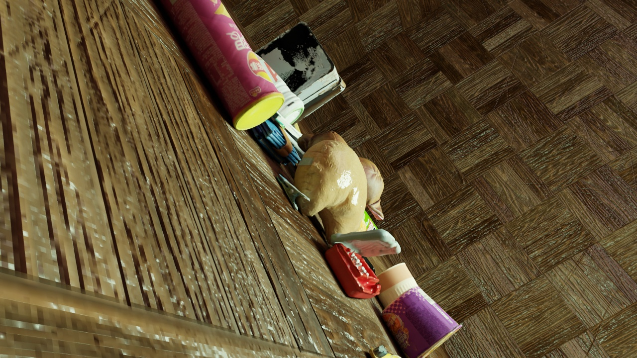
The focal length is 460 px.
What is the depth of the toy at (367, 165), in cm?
85.9
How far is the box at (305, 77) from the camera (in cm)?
95.9
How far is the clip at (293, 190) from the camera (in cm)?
62.7
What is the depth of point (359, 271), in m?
0.640
